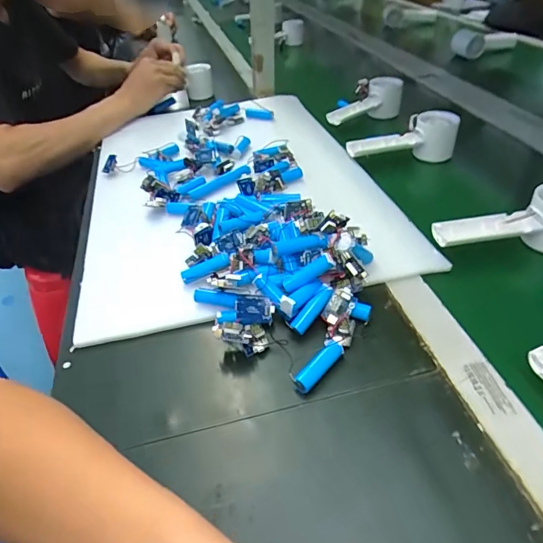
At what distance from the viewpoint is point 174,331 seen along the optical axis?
0.404 metres

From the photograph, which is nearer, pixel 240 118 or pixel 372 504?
pixel 372 504

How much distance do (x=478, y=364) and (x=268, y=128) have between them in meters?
0.525

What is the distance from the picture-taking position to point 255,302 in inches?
14.54

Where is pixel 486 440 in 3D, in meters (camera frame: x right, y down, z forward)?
(0.146, 0.115, 0.299)

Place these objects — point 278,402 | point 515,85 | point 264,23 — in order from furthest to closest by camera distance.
point 515,85 > point 264,23 > point 278,402

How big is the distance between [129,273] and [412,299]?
589mm

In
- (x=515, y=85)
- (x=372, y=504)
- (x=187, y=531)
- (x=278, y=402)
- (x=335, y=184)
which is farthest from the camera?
(x=515, y=85)

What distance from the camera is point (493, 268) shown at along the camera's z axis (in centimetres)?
45.0

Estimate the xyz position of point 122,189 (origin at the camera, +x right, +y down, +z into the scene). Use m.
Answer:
(-0.228, -0.125, 0.669)

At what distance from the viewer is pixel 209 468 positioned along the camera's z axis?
0.298 metres

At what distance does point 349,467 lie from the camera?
29.4 cm

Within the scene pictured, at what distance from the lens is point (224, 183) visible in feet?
1.931

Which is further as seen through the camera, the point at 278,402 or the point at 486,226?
the point at 486,226

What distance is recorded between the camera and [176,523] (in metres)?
0.211

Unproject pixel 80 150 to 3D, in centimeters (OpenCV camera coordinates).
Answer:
(-30.8, -19.6, 70.8)

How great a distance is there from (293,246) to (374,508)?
23.2 centimetres

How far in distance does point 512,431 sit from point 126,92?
751mm

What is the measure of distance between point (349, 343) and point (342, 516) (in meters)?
0.134

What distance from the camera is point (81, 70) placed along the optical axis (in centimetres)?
108.4

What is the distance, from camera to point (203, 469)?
29.8cm

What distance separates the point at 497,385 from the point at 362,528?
5.91 inches

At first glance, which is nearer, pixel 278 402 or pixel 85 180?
pixel 278 402
